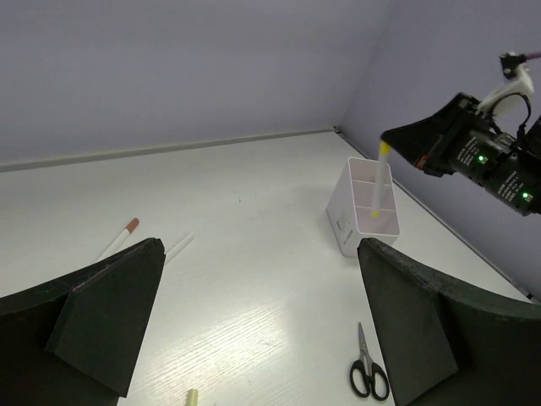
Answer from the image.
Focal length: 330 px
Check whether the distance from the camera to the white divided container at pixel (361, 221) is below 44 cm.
nope
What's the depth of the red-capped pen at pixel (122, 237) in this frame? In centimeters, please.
From the viewpoint of this photo, the red-capped pen at pixel (122, 237) is 53.4 cm away.
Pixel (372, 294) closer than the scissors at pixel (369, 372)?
yep
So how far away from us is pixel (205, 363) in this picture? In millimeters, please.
Pixel (205, 363) sits 429 mm from the camera.
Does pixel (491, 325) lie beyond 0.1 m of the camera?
nope
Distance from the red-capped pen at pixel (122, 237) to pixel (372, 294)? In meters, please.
The actual distance between pixel (372, 294) and the red-capped pen at pixel (122, 237) is close to 0.491 m.
